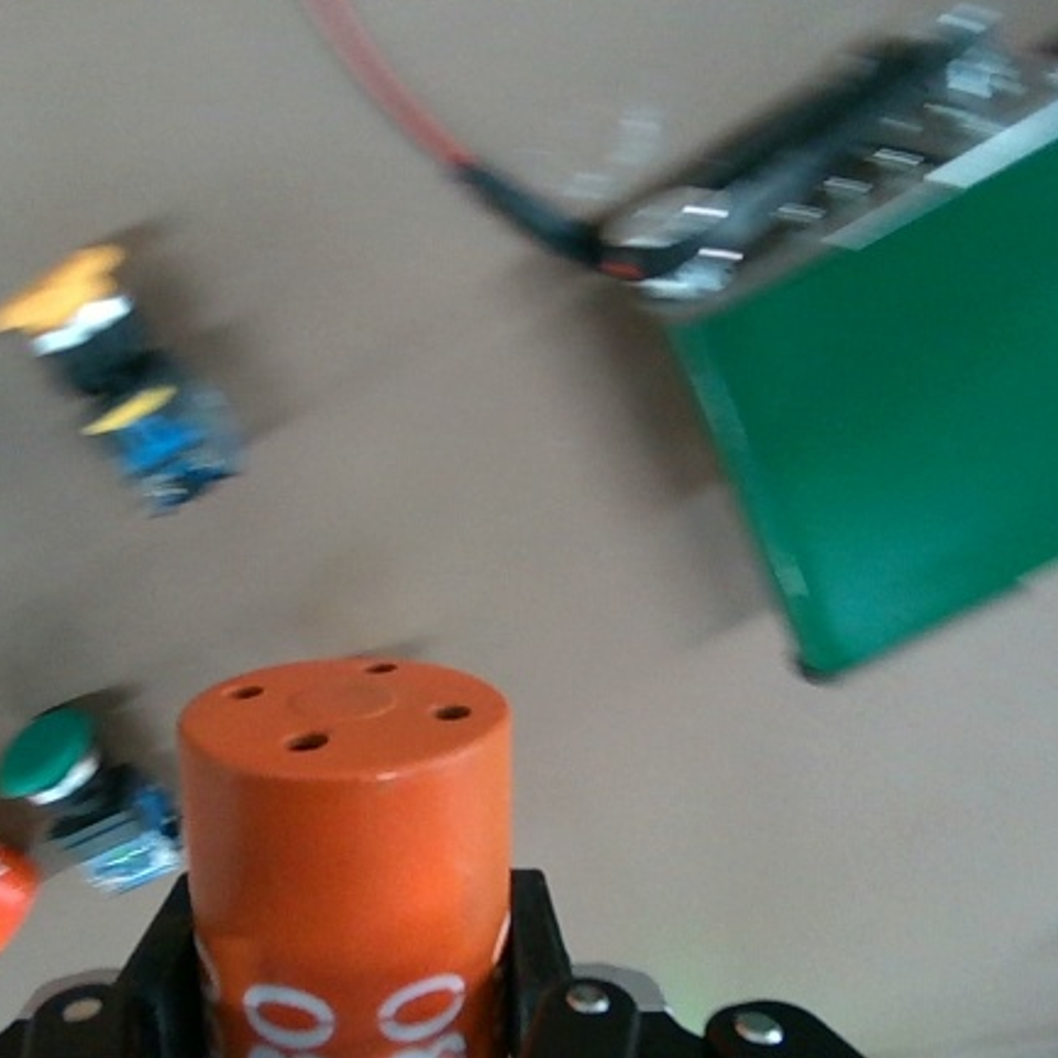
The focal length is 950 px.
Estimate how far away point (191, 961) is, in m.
0.137
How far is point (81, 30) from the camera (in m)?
0.263
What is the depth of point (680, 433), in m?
0.356
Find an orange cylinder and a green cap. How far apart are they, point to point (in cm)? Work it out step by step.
Orange cylinder: at (348, 785), depth: about 11.2 cm
Green cap: at (54, 741), depth: about 35.9 cm
Gap across the image: about 13.8 cm
Depth gap = 35.9 - 11.2 = 24.7 cm
Straight-line distance = sqrt(gap across the image^2 + depth gap^2) = sqrt(13.8^2 + 24.7^2) = 28.3 cm
